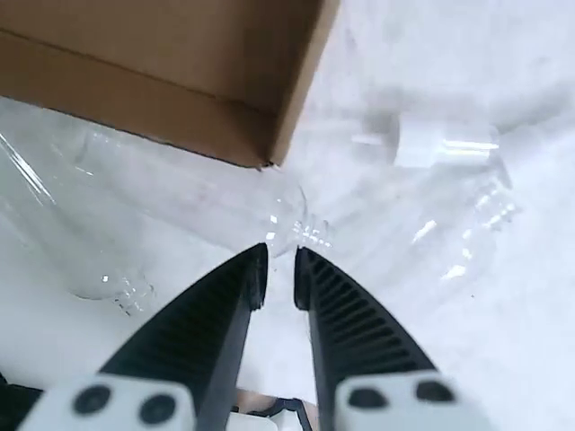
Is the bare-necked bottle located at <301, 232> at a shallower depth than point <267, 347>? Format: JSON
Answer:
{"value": true}
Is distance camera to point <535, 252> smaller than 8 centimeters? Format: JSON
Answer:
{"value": false}
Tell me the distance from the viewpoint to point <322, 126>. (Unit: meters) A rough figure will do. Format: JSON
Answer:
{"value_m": 0.18}
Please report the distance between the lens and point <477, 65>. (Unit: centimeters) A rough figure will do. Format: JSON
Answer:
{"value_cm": 17}
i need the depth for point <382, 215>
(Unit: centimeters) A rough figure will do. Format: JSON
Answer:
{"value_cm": 20}
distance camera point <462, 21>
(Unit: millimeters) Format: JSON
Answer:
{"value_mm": 160}
